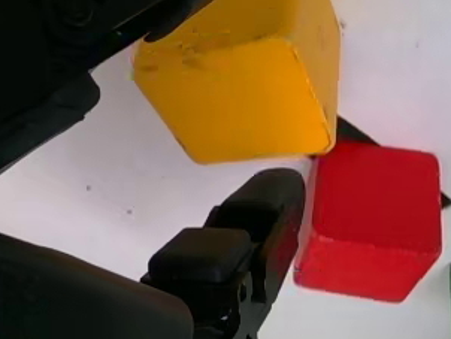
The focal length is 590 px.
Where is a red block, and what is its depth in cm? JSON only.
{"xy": [375, 238], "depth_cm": 21.6}
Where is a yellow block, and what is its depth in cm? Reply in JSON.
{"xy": [242, 81], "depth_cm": 15.5}
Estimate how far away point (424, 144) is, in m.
0.237
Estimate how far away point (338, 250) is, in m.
0.221
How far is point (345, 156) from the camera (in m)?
0.237
